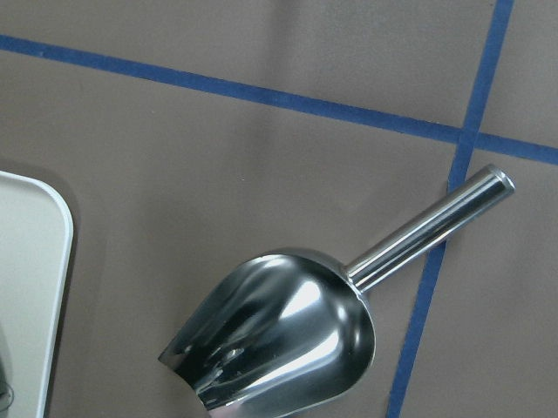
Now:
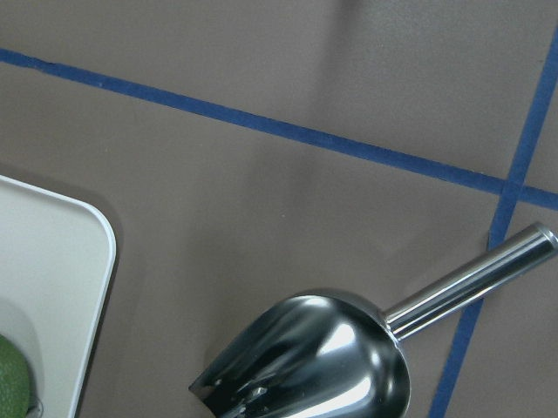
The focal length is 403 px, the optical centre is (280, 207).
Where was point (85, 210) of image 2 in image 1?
[37, 187]
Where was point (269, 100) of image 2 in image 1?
[220, 60]
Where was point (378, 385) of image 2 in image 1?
[346, 338]
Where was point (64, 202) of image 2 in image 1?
[13, 181]
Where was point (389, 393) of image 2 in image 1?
[356, 345]
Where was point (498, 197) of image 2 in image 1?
[454, 146]
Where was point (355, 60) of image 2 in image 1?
[305, 13]
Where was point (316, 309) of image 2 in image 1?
[281, 268]
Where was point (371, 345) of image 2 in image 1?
[337, 299]
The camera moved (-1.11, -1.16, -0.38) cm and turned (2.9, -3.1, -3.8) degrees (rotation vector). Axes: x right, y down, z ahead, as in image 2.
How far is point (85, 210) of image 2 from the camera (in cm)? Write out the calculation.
Match in image 1: (37, 187)
Lens distortion: small
Corrected for the turn = (37, 187) rotated by (-2.9, 3.1, 3.8) degrees = (67, 193)
Parallax in x = 67 - 85 = -18 px
Pixels from centre = 67 - 280 = -213 px
Depth = (focal length × move right - pixels from centre × move ahead) / parallax = (403 × (-1.11) - (-213) × (-0.38)) / (-18) = (-447.33 - 80.94) / (-18) = -528.27 / (-18) = 29.3 cm
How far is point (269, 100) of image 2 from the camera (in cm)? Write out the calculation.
Match in image 1: (220, 60)
Lens distortion: small
Corrected for the turn = (220, 60) rotated by (-2.9, 3.1, 3.8) degrees = (252, 81)
Parallax in y = 81 - 100 = -19 px
Pixels from centre = 81 - 207 = -126 px
Depth = (focal length × move down - pixels from centre × move ahead) / parallax = (403 × (-1.16) - (-126) × (-0.38)) / (-19) = (-467.48 - 47.88) / (-19) = -515.36 / (-19) = 27.1 cm
